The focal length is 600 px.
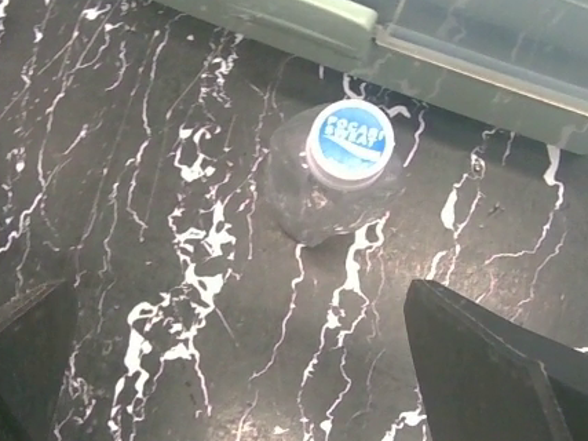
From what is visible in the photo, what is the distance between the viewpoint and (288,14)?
1.030 feet

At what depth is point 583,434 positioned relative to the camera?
74 mm

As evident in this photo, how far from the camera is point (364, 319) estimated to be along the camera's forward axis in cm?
41.1

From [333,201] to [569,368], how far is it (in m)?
0.157

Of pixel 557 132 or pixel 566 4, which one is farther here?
pixel 557 132

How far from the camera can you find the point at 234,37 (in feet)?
1.452

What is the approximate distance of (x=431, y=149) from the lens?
1.386 ft

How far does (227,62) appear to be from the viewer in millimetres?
440

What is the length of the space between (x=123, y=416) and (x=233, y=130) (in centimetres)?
21.9

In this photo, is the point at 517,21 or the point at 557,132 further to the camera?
the point at 557,132

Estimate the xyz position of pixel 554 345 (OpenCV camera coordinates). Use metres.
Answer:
(0.043, 0.021, 0.102)

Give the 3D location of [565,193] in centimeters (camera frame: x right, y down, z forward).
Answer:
(18.0, -1.8, 41.3)

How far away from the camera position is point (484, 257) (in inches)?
16.18

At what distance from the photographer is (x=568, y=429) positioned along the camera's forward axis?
78 mm

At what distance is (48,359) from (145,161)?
1.054ft

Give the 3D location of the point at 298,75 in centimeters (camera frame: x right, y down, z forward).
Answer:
(0.2, -10.6, 43.6)

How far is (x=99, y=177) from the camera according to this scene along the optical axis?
1.429 feet

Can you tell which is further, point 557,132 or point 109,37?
point 109,37

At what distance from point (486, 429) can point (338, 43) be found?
25.7cm

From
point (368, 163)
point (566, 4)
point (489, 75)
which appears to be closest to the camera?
point (368, 163)

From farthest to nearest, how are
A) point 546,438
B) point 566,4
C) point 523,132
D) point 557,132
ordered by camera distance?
1. point 523,132
2. point 557,132
3. point 566,4
4. point 546,438

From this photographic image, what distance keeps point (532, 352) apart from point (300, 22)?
0.839 ft

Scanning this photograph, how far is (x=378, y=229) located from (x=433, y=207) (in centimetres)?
4.0
